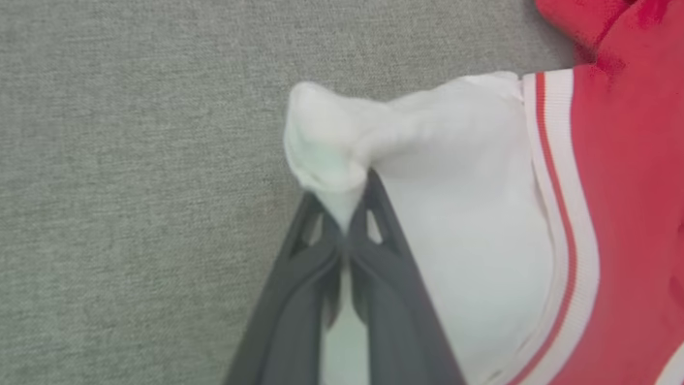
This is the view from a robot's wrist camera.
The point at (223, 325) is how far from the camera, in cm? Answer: 15.3 centimeters
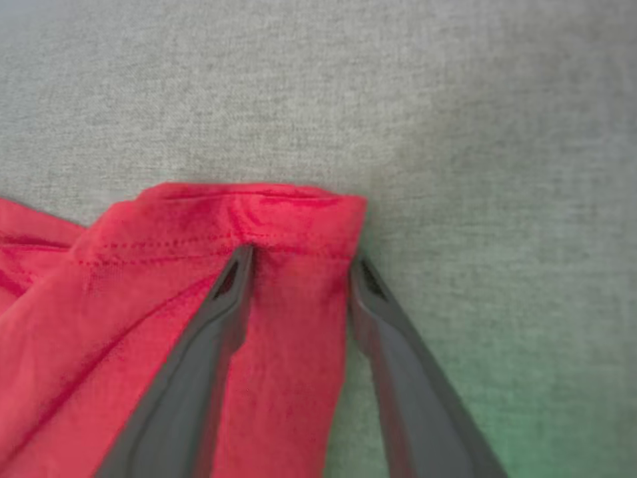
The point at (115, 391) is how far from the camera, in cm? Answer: 10.0 centimeters
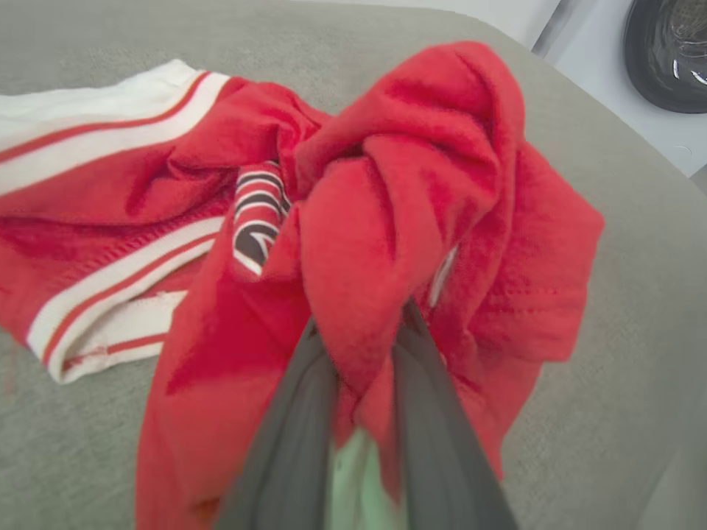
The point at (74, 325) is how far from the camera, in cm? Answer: 12.6 centimeters
